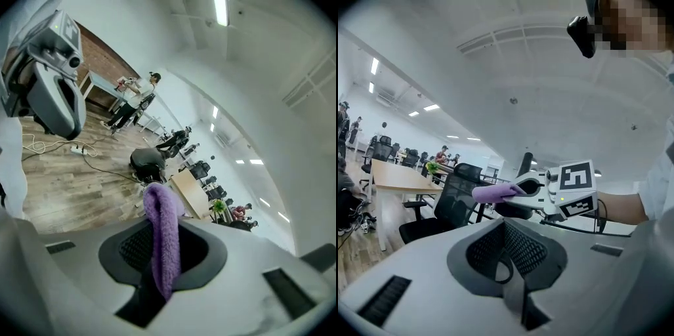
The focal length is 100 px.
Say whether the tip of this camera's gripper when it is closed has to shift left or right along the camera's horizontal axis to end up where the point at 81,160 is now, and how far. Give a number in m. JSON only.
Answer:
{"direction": "left", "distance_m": 1.134}

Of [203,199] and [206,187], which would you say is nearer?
[203,199]

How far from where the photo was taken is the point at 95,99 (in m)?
1.908

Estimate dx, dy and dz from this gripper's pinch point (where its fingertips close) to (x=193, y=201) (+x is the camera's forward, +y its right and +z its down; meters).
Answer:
(1.090, 0.330, 0.368)

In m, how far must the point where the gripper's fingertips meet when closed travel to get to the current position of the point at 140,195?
1.626

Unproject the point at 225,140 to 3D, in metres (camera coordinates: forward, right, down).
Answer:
(4.475, 2.889, -1.386)

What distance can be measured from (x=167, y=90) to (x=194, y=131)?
2668 millimetres

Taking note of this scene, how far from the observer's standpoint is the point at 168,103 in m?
3.549

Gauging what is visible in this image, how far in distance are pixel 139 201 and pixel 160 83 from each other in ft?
11.038

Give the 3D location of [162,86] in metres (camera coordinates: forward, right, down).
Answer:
(2.685, -0.166, -2.663)

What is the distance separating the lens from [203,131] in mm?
4853

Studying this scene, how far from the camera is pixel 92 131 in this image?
4.950 ft

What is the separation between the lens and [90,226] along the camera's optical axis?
2.424ft

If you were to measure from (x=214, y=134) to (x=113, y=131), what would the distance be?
4585 millimetres

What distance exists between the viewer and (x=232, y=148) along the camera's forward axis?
14.399 ft

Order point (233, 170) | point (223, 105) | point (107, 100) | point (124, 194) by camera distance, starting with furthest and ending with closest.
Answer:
point (233, 170) > point (107, 100) > point (223, 105) > point (124, 194)

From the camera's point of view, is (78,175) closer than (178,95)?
Yes

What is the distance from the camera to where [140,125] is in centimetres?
389.2

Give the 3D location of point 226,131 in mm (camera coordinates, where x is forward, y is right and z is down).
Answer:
(4340, 2931, -1828)

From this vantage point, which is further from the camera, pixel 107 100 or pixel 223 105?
pixel 107 100

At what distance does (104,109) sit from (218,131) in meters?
4.946

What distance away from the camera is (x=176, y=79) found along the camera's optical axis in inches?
105.00

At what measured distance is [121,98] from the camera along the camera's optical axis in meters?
1.839

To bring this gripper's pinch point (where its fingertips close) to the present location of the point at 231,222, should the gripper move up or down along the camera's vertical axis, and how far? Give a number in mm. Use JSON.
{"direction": "down", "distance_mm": 450}

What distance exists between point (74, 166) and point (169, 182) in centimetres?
119.2

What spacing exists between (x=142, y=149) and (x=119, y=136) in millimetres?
1055

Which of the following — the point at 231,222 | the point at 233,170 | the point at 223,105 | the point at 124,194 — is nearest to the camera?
the point at 231,222
